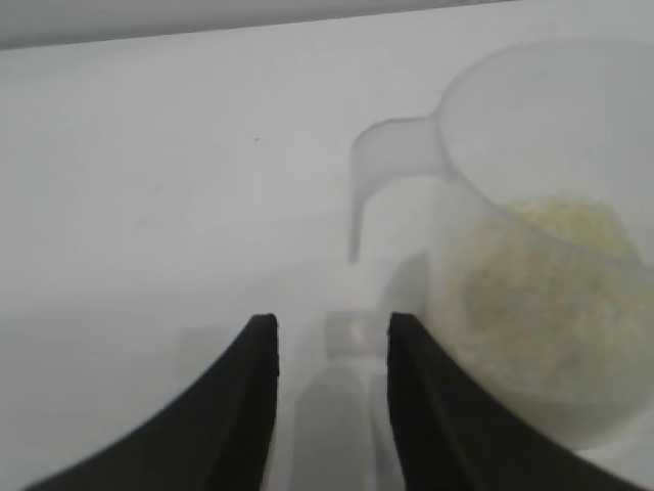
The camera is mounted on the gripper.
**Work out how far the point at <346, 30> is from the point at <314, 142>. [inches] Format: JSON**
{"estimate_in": 4}

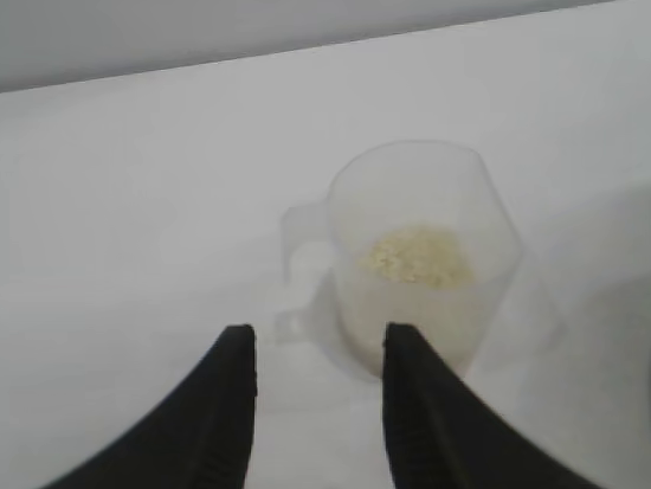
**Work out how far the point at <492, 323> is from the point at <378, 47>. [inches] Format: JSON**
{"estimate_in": 9}

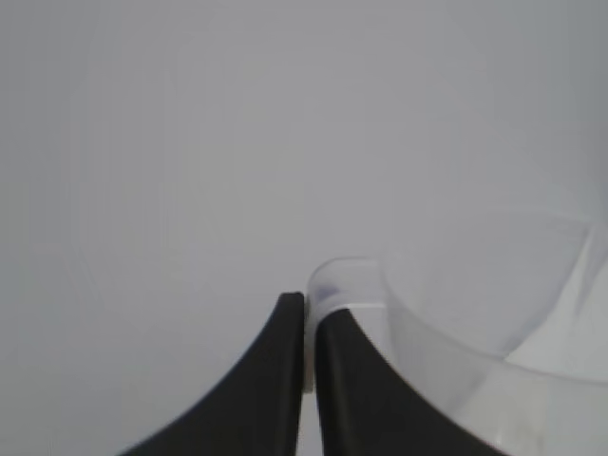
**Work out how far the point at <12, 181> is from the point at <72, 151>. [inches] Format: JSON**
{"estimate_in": 2}

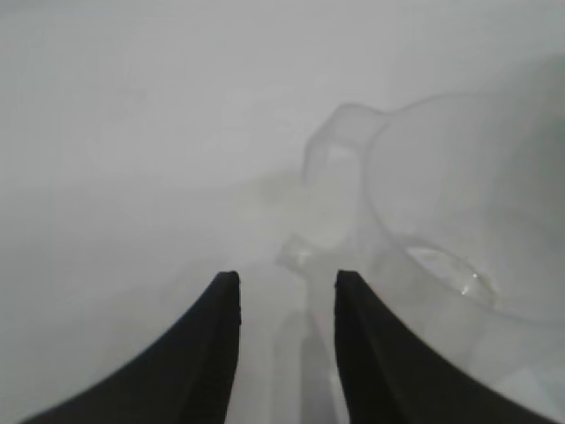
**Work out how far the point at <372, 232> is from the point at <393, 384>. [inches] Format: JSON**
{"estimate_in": 5}

